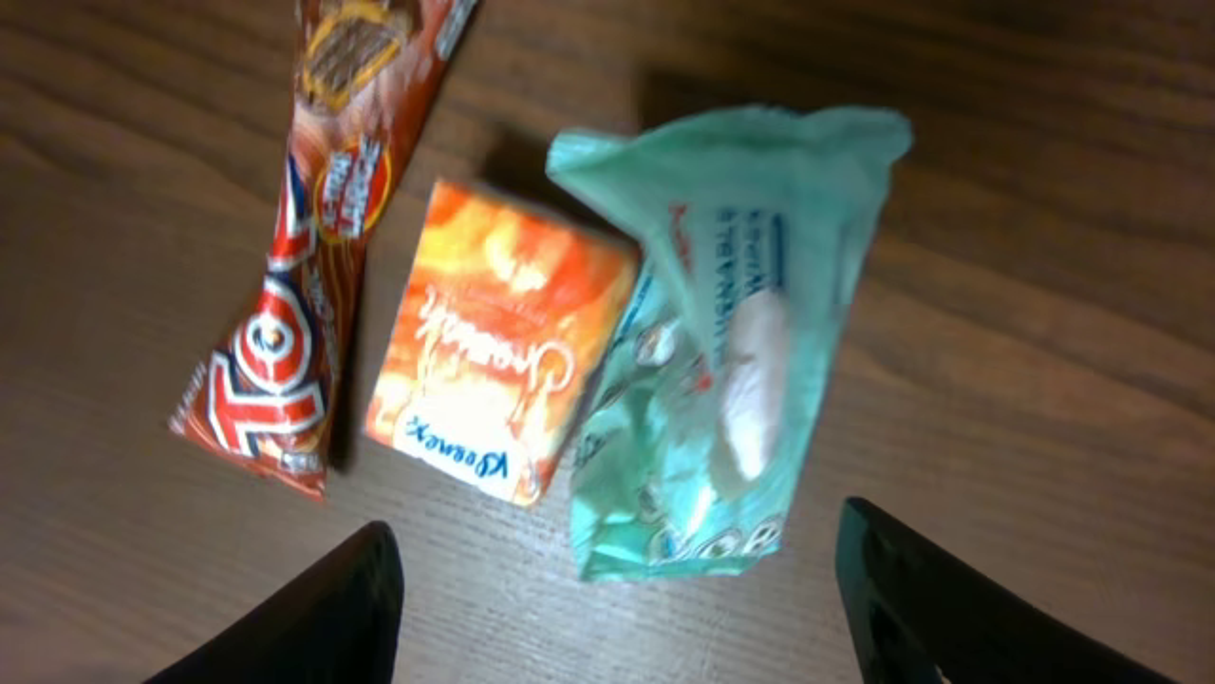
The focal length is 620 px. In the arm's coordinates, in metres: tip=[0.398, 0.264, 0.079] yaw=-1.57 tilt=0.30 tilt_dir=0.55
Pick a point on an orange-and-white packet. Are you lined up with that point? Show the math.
Orange-and-white packet: pixel (521, 282)
Going straight down, the gripper lands at: (636, 456)
Error right in the image ~ -0.030 m
Error up in the image ~ 0.039 m
Image right, in the arm's axes = (cos(yaw), sin(yaw)) = (cos(-1.57), sin(-1.57)) = (0.001, -1.000)
Image up, in the arm's axes = (-sin(yaw), cos(yaw)) = (1.000, 0.001)
Move = error right * image right + error up * image up = -0.030 * (0.001, -1.000) + 0.039 * (1.000, 0.001) = (0.039, 0.030) m
Target = tip + move = (0.398, 0.264) + (0.039, 0.030) = (0.437, 0.294) m
Distance to move = sqrt(0.039**2 + 0.030**2) = 0.049 m
Lined up (within 0.02 m)? 0.049 >= 0.02, so no
